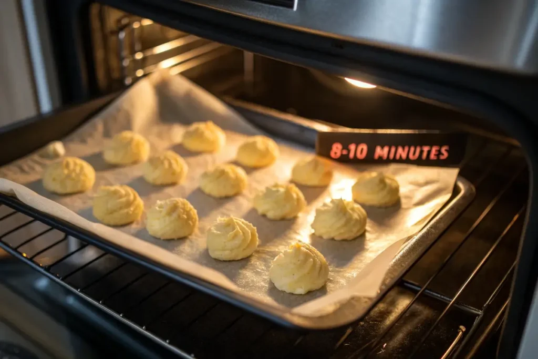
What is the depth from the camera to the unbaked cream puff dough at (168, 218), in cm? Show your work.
Opposite edges: (145, 219), (198, 219)
Physical span across the line of sight ≈ 4.2 cm
Span in the image = 198 − 145 = 53 px
Focal length ≈ 650 px
Depth = focal length × physical span / span in the image = 650 × 4.2 / 53 = 51.5 cm
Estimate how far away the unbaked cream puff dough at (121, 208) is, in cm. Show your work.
Opposite edges: (92, 205), (144, 205)
Physical span across the line of sight ≈ 4.2 cm
Span in the image = 144 − 92 = 52 px
Depth = focal length × physical span / span in the image = 650 × 4.2 / 52 = 52.5 cm
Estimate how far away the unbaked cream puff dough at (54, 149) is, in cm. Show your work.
Opposite edges: (39, 152), (64, 147)
Physical span across the line of sight ≈ 2.4 cm
Span in the image = √((64 − 39)² + (152 − 147)²) = 25 px
Depth = focal length × physical span / span in the image = 650 × 2.4 / 25 = 62.4 cm
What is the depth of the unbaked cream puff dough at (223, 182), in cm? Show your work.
Opposite edges: (199, 180), (247, 180)
Physical span across the line of sight ≈ 4.2 cm
Span in the image = 247 − 199 = 48 px
Depth = focal length × physical span / span in the image = 650 × 4.2 / 48 = 56.9 cm
